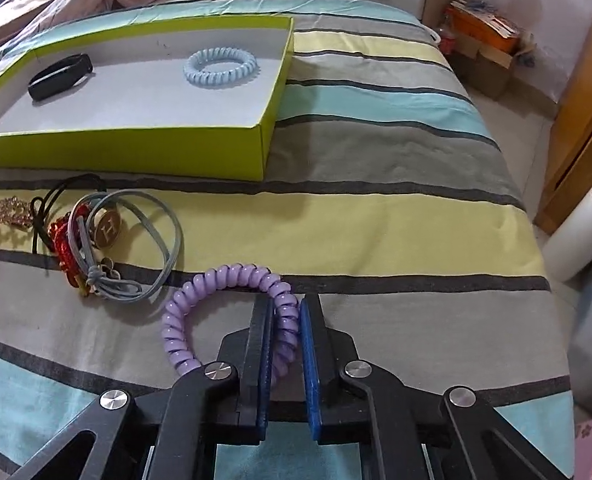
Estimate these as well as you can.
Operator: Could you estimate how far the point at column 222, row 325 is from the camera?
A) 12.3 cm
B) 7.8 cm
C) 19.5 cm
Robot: A
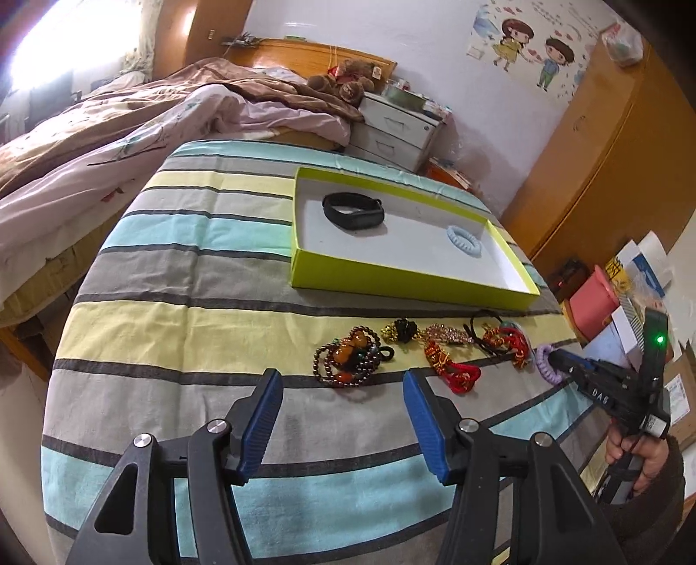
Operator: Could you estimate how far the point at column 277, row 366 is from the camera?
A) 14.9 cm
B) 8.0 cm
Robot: A
